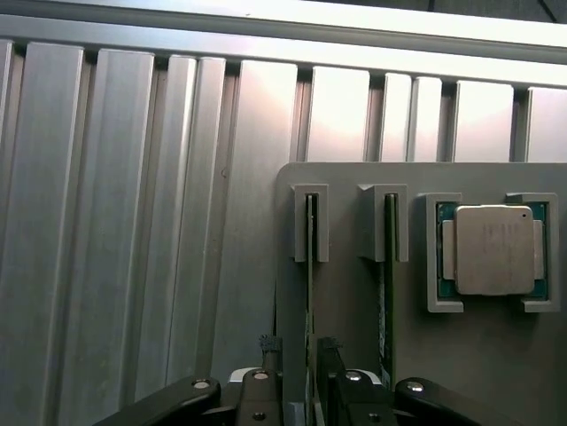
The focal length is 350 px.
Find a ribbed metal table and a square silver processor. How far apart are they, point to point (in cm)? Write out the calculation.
Ribbed metal table: pixel (133, 221), depth ≈ 18.5 cm
Square silver processor: pixel (492, 248), depth ≈ 16.6 cm
Difference across the image ≈ 18.0 cm
Depth difference = 18.5 − 16.6 = 1.9 cm
Straight-line distance = √(difference across the image² + depth difference²) = √(18.0² + 1.9²) = 18.1 cm
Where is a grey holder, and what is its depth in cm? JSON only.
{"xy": [354, 303], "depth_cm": 17.8}
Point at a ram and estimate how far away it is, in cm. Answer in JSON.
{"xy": [310, 266], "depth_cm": 15.7}
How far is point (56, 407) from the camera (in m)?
0.18
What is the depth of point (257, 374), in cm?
10.0
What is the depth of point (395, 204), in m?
0.16
